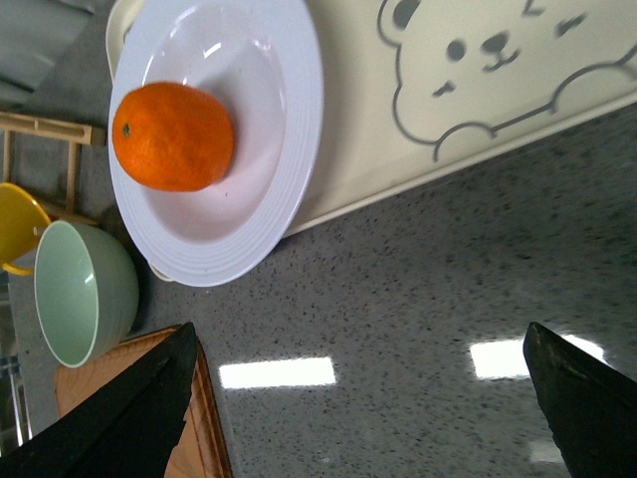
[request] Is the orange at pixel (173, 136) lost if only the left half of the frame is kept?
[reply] no
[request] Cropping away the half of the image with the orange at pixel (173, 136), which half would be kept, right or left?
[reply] right
